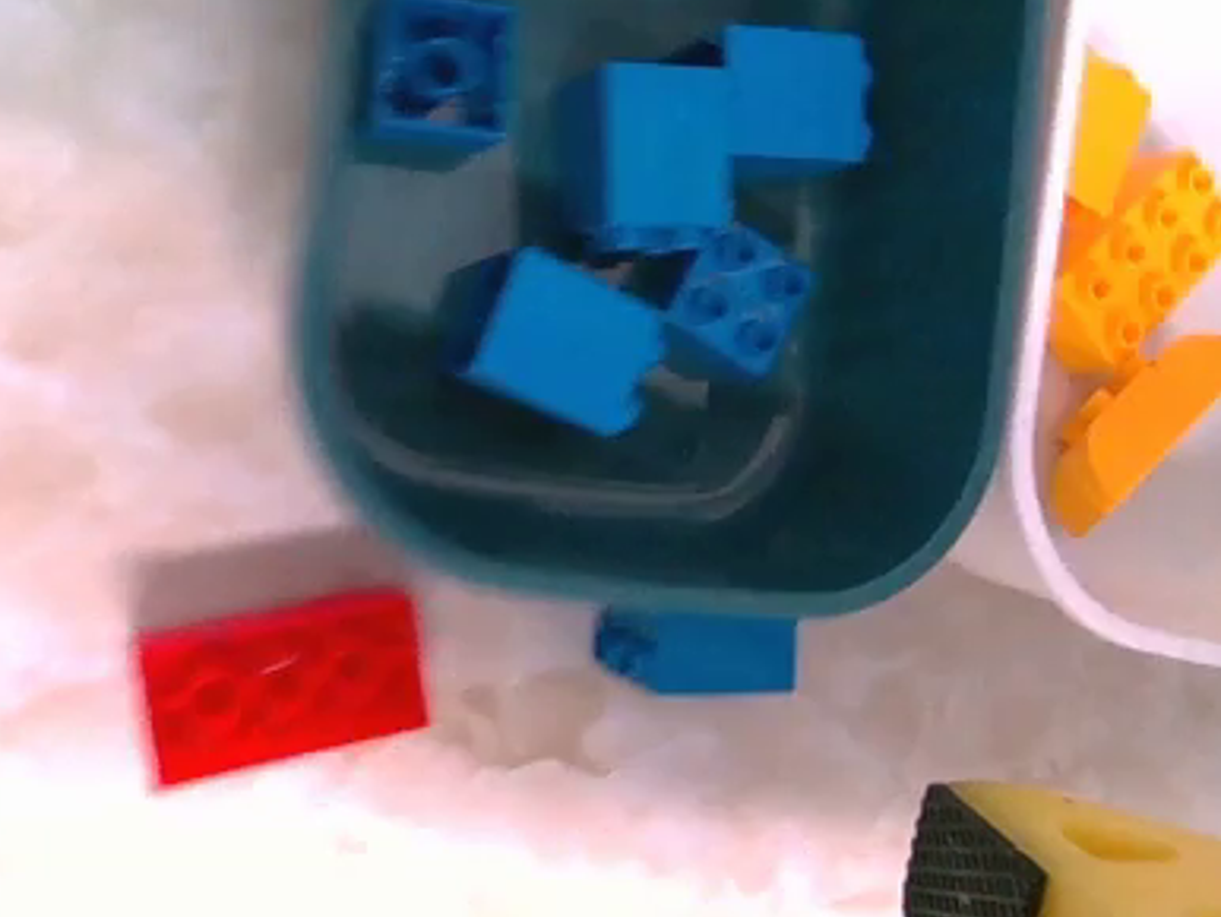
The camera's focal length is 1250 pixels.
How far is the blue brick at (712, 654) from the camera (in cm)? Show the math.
True span ~ 4.9 cm
Endpoints: (592, 651), (795, 657)
Apparent span = sqrt((795 - 592)**2 + (657 - 651)**2) = 203 px
Distance = focal length * true span / apparent span = 1250 * 4.9 / 203 = 30.2 cm
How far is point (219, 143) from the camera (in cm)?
29.8
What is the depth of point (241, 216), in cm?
30.0
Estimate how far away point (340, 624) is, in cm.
28.1
